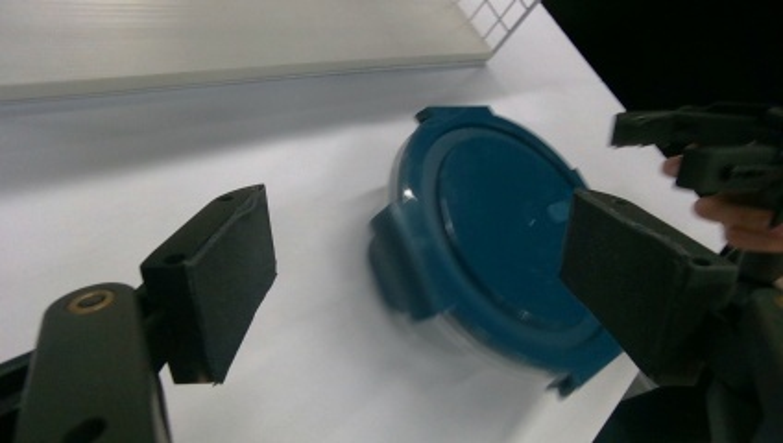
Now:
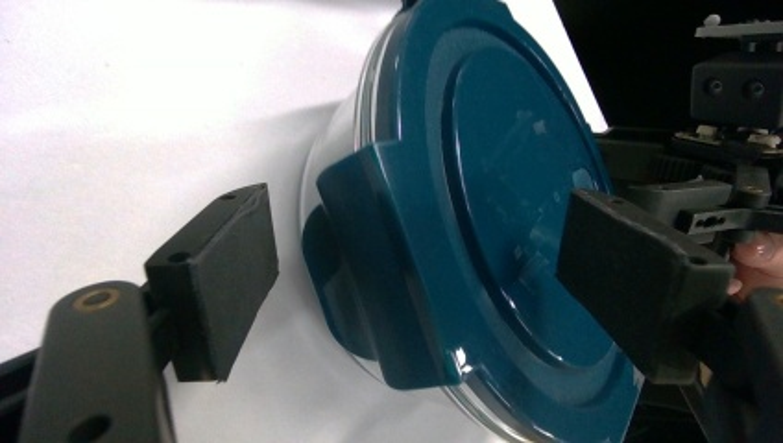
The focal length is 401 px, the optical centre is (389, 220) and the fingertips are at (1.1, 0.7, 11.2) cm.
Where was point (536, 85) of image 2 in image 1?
[519, 153]
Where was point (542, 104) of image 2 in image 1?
[523, 164]
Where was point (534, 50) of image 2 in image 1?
[514, 128]
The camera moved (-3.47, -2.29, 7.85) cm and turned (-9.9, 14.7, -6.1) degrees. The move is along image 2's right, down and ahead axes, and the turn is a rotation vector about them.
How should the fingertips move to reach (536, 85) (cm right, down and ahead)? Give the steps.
In image 1: (519, 153)
Lens distortion: small
Corrected for the turn = (519, 153) rotated by (9.9, -14.7, 6.1) degrees = (425, 93)
Disparity in x = 425 − 536 = -111 px
Pixels from centre = 425 − 389 = 36 px
Depth = (focal length × move right − pixels from centre × move ahead) / disparity = (401 × (-3.47) − 36 × 7.85) / (-111) = (-1391.47 − 282.6) / (-111) = -1674.07 / (-111) = 15.1 cm
Right of the camera = (x − centre x) × depth / focal length = (536 − 389) × 15.1 / 401 = 5.5 cm
Down from the camera = (y − centre y) × depth / focal length = (85 − 220) × 15.1 / 401 = -5.1 cm
Offset = (right, down, depth) − fingertips = (5.5, -5.1, 15.1) − (1.1, 0.7, 11.2) = (4.4, -5.8, 3.9) cm
Is that point where the fingertips would close? no
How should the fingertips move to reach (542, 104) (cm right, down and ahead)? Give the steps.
In image 1: (523, 164)
Lens distortion: small
Corrected for the turn = (523, 164) rotated by (9.9, -14.7, 6.1) degrees = (427, 105)
Disparity in x = 427 − 542 = -115 px
Pixels from centre = 427 − 389 = 38 px
Depth = (focal length × move right − pixels from centre × move ahead) / disparity = (401 × (-3.47) − 38 × 7.85) / (-115) = (-1391.47 − 298.3) / (-115) = -1689.77 / (-115) = 14.7 cm
Right of the camera = (x − centre x) × depth / focal length = (542 − 389) × 14.7 / 401 = 5.6 cm
Down from the camera = (y − centre y) × depth / focal length = (104 − 220) × 14.7 / 401 = -4.3 cm
Offset = (right, down, depth) − fingertips = (5.6, -4.3, 14.7) − (1.1, 0.7, 11.2) = (4.5, -5.0, 3.5) cm
Is that point where the fingertips would close? no
